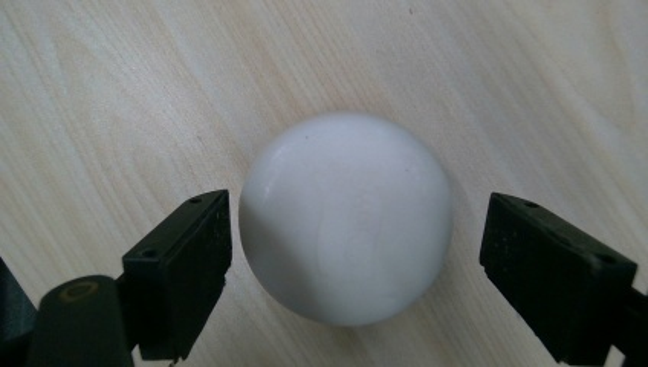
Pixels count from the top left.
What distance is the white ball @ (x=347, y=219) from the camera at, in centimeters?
9.4 centimeters
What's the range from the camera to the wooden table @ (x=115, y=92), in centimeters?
12.7 centimeters
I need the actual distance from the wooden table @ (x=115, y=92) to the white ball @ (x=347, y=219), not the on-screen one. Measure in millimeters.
103 millimeters
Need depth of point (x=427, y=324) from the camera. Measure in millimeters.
132 millimeters
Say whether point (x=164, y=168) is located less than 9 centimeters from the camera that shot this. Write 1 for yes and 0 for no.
0
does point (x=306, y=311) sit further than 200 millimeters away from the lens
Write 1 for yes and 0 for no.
0
